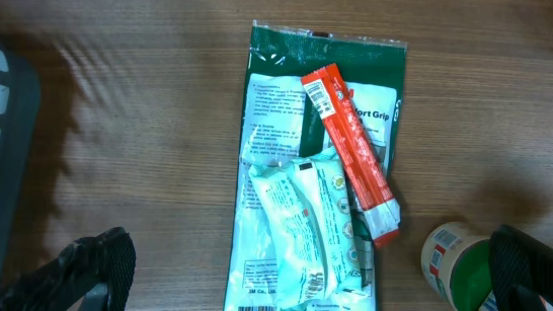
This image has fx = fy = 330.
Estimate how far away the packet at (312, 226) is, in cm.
25.7
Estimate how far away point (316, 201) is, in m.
0.26
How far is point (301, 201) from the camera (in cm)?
25.2
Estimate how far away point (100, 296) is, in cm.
8.1
